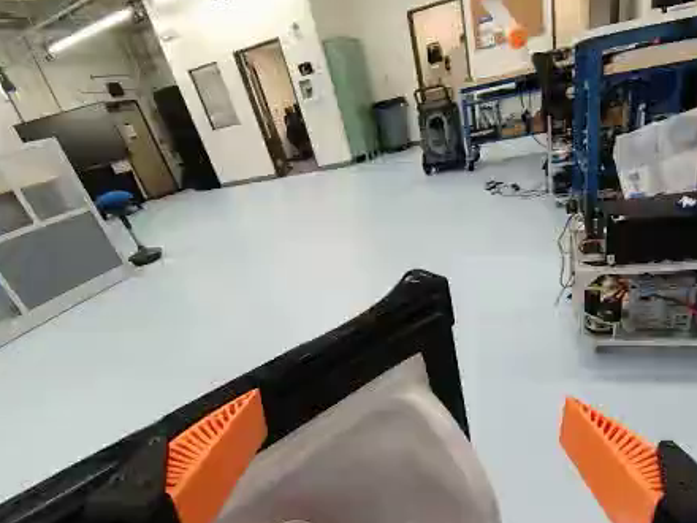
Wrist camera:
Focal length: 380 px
Operator: Distance of the point at 35,151 relative to the point at 588,273? [m]
Robot: 4.11 m
Operator: Q: distance between the point at 561,236 and the point at 163,159? [m]
Robot: 9.39 m
Operator: Which is nearer to us in this shot, the point at 35,151 or the point at 182,127?
Robot: The point at 35,151
Operator: For the point at 163,159 and the point at 588,273, how much farther from the camera is the first? [m]
Robot: 8.58 m
Operator: For this image, determine the depth of the point at 499,476. [m]
Robot: 0.90 m
Operator: I need to know if the point at 561,236 is closer than 1 m to the camera. (Y/N)
Robot: N
Operator: What's the as-the-crow-flies distance from the point at 499,476 to the point at 182,127? [m]
Robot: 9.54 m
Operator: The point at 220,338 is how far from the camera? [m]
Robot: 2.21 m
